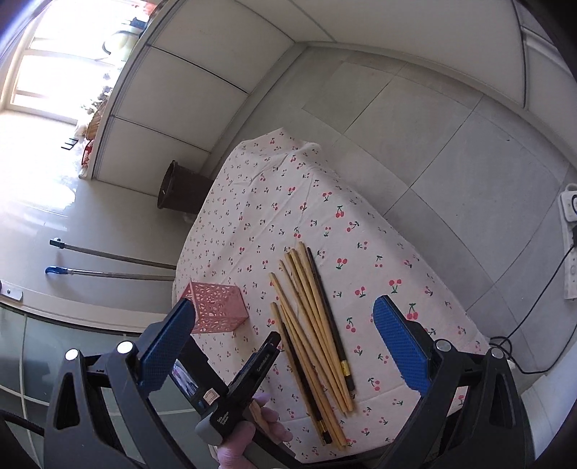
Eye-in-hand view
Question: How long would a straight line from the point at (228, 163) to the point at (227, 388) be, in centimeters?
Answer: Approximately 50.3 centimeters.

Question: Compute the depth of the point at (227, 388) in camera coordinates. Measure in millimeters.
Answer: Approximately 200 millimeters.

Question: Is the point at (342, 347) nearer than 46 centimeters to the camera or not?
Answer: Yes.

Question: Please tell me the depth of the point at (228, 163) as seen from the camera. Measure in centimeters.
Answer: Approximately 54.1 centimeters.

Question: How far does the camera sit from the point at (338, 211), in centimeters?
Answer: Approximately 28.3 centimeters.

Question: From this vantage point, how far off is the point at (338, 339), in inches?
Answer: Approximately 9.5 inches.

